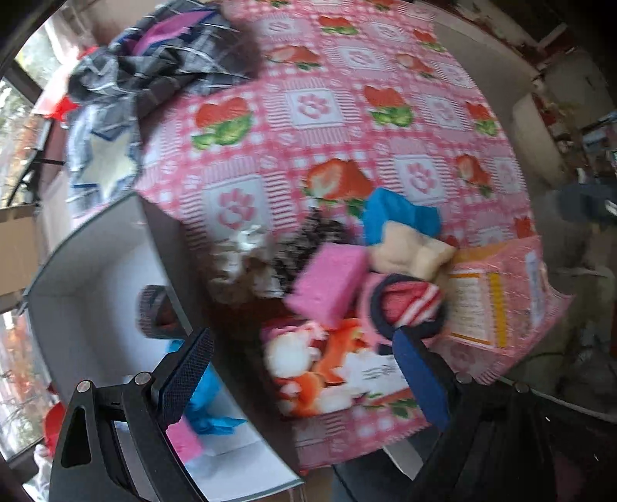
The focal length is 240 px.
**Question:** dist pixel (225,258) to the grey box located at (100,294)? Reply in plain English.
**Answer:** My estimate is 18.9 centimeters.

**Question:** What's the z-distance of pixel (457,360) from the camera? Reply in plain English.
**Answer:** About 25.4 centimeters.

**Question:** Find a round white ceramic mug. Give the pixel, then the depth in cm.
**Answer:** I'd need a view that shows the round white ceramic mug, and this one doesn't.

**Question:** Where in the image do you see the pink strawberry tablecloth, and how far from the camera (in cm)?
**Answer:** (347,128), 27.1 centimeters

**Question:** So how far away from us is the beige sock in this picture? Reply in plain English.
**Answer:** Somewhere near 17.1 centimeters.

